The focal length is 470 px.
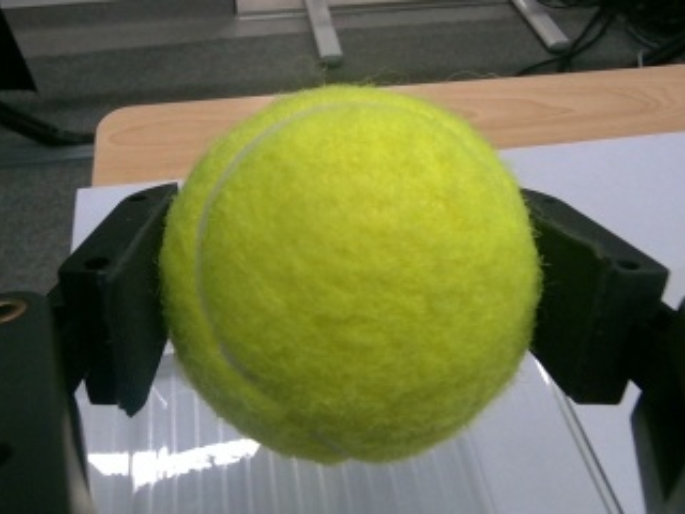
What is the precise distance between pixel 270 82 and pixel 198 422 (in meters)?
1.374

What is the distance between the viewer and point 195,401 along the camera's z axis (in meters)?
0.208

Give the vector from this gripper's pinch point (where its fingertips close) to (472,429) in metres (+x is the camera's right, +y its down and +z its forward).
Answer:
(0.063, 0.084, 0.112)

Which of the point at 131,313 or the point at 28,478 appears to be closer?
the point at 28,478

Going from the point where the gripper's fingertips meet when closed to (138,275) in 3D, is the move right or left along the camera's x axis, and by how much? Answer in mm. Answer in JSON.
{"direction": "left", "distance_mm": 33}

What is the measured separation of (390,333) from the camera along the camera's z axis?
0.073 metres

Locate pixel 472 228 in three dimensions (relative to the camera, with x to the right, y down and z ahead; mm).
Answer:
(21, -5, 77)

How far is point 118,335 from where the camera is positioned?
0.248ft

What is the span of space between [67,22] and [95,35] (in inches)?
5.02

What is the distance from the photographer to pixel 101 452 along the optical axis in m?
0.191

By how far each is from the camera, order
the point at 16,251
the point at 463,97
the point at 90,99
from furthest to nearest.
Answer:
the point at 90,99 → the point at 16,251 → the point at 463,97

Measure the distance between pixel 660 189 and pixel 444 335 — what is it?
12.64 inches

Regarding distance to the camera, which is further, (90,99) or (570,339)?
(90,99)

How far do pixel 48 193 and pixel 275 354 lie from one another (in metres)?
1.249

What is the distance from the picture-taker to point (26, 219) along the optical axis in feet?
3.403

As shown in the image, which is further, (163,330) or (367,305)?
(163,330)

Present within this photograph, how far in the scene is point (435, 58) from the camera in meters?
1.578

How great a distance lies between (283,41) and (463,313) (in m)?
1.654

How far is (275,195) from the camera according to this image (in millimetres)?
75

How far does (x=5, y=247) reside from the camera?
3.249 ft

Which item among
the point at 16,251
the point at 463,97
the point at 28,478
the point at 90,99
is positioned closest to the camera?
the point at 28,478

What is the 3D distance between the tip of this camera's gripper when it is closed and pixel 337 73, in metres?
1.480

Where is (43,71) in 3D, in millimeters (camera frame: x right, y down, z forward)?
(-909, -565, 1338)

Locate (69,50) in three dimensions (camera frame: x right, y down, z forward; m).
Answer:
(-0.870, -0.660, 1.408)

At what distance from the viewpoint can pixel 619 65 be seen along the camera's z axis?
64.17 inches

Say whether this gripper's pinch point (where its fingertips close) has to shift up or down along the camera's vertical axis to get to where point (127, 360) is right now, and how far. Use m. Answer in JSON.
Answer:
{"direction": "down", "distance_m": 0.023}

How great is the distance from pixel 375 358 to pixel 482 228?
28 millimetres
